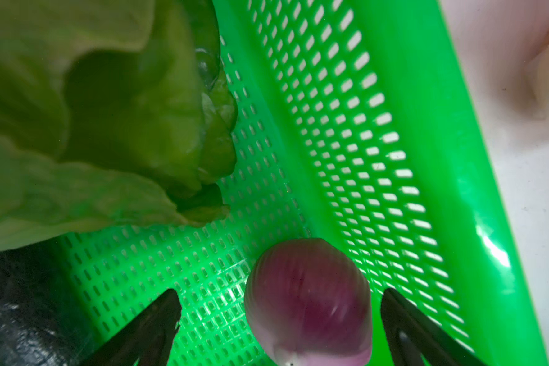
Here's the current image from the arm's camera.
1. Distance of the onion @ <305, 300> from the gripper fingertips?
12 millimeters
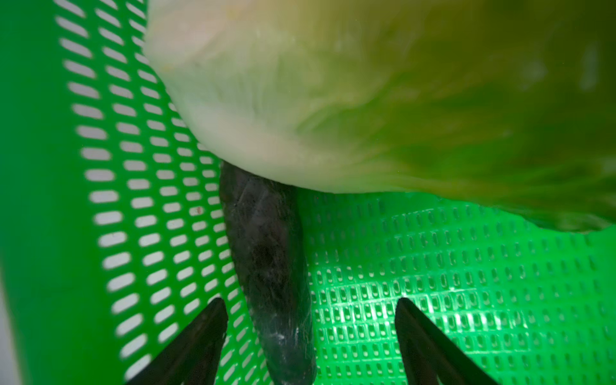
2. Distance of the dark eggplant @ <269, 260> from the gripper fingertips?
30 millimeters
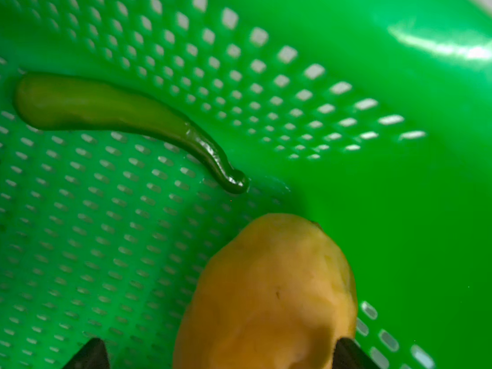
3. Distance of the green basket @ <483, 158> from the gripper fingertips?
86 millimeters
